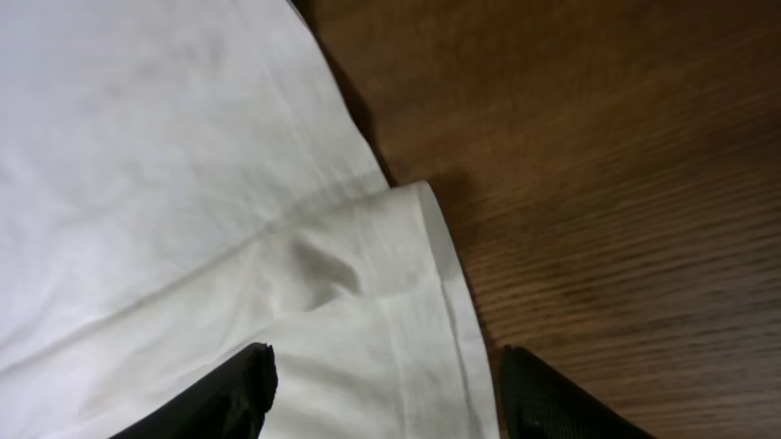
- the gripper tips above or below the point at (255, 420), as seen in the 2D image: above
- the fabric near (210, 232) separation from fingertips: 5 inches
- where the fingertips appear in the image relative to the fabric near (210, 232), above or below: below
